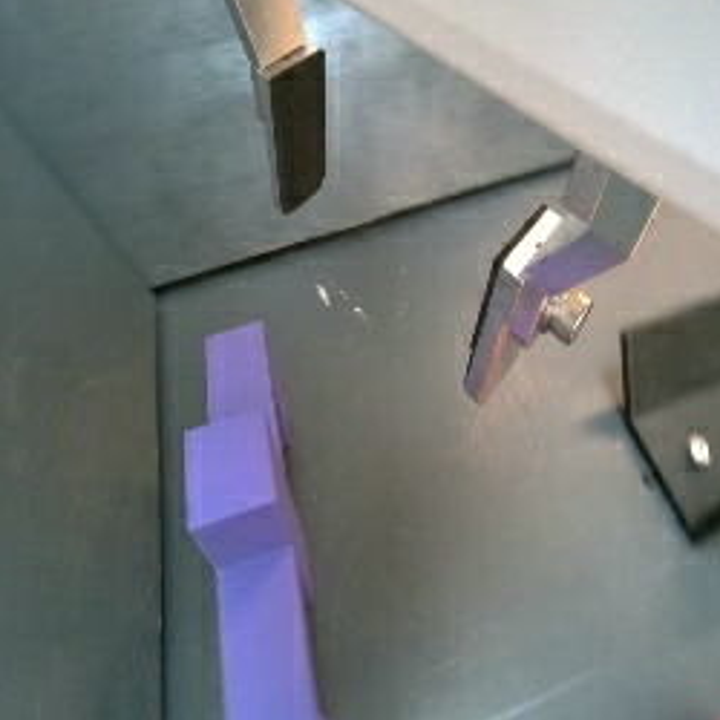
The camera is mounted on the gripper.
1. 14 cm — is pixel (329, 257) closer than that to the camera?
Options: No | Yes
No
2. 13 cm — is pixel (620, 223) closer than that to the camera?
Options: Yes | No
Yes
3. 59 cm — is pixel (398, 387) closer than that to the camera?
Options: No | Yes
Yes
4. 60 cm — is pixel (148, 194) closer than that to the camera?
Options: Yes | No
Yes
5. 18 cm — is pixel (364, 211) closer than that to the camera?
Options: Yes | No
No
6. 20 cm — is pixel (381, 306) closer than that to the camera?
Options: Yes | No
No
